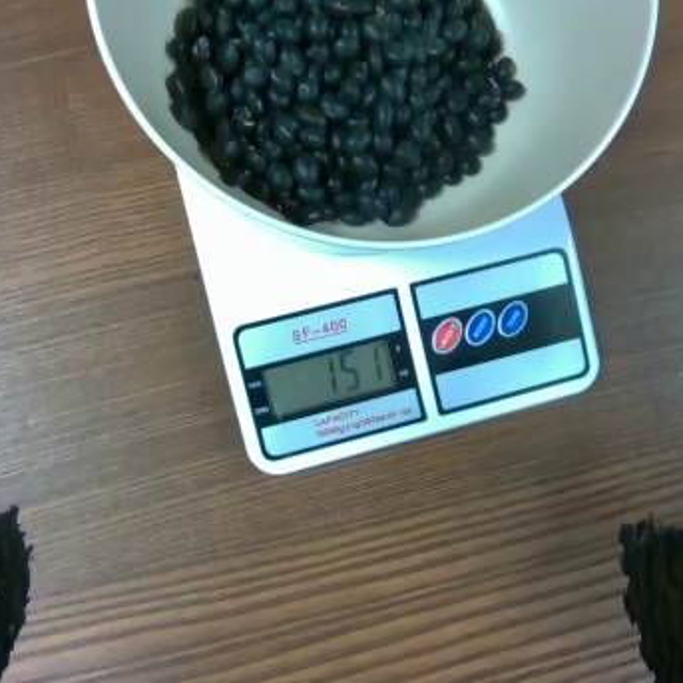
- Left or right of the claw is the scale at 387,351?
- right
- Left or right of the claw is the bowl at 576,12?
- right
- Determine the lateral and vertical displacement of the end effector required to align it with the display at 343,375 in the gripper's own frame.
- right: 1 mm; down: 61 mm
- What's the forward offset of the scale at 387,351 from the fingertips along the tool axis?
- 160 mm
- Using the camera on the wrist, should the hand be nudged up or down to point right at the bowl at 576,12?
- up
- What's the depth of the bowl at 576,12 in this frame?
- 224 mm
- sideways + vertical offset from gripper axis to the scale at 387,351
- right: 18 mm; down: 52 mm
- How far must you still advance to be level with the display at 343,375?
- 155 mm
